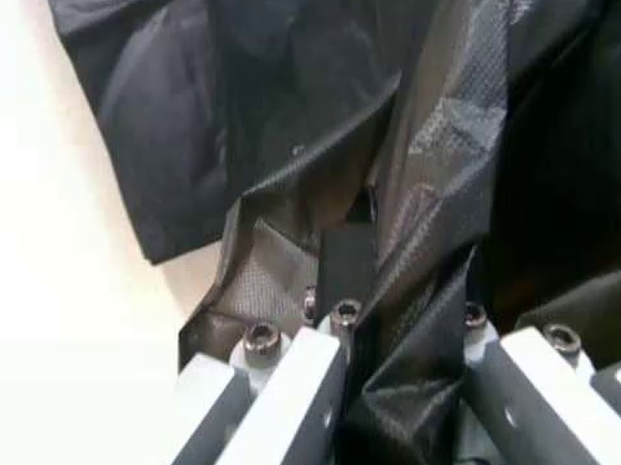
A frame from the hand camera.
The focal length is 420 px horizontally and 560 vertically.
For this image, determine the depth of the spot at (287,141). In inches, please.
Looks like 11.2 in.
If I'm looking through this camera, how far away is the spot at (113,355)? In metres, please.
Close to 0.341 m.
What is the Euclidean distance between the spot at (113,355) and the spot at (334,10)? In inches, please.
About 10.2 in.
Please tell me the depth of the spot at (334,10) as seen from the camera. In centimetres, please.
Estimated at 28.8 cm.
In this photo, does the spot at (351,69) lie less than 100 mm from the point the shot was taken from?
no
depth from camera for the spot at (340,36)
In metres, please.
Roughly 0.293 m from the viewpoint.
